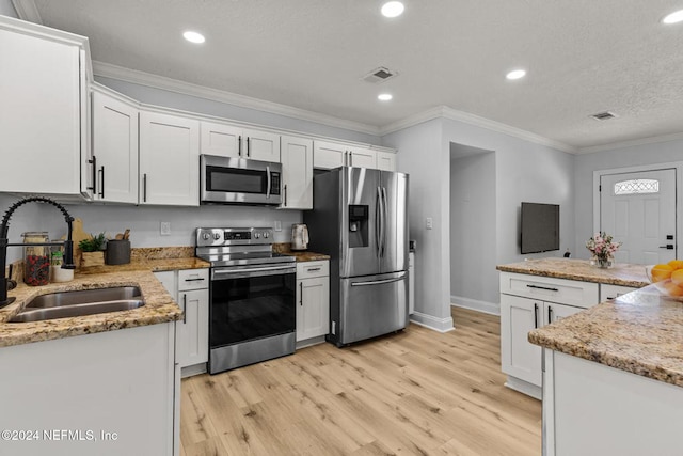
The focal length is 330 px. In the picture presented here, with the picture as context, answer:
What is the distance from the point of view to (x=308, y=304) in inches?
127

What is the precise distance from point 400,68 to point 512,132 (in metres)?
2.57

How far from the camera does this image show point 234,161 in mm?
3059

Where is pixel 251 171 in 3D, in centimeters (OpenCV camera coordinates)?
(-87, -54, 316)

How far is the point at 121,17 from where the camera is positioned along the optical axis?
7.09ft

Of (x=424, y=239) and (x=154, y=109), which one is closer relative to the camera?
(x=154, y=109)

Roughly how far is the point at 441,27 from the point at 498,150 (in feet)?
8.65

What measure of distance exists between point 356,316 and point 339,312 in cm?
18

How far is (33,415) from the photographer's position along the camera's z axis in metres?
1.02

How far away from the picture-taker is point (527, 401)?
2.27m

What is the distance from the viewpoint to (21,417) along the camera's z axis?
1.01 metres

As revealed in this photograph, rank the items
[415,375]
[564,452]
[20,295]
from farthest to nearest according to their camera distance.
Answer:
1. [415,375]
2. [20,295]
3. [564,452]

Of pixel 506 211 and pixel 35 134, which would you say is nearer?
pixel 35 134

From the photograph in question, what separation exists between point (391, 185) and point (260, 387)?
226cm

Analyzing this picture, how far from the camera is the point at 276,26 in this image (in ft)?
7.34

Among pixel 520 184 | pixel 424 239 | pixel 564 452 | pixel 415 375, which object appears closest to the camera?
pixel 564 452

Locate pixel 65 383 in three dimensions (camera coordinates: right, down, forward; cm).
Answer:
(-90, 51, 107)

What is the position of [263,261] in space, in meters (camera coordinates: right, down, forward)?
(-0.69, 0.29, 2.88)

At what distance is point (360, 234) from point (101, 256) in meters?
2.18

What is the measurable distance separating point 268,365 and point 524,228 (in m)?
3.91

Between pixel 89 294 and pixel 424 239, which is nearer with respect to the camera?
pixel 89 294

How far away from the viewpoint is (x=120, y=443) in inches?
45.1

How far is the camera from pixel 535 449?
1765 millimetres
